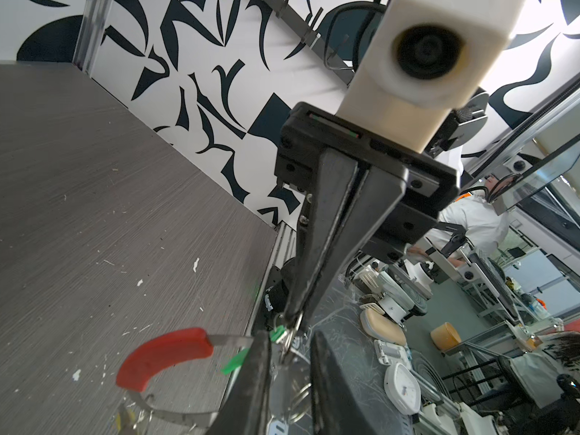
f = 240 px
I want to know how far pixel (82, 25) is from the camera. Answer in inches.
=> 24.6
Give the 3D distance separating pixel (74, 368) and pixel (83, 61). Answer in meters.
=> 0.761
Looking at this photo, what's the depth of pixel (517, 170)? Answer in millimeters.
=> 610
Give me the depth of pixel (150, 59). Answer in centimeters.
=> 66.8
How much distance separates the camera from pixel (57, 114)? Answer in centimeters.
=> 51.1
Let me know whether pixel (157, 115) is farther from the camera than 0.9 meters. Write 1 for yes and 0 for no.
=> 0
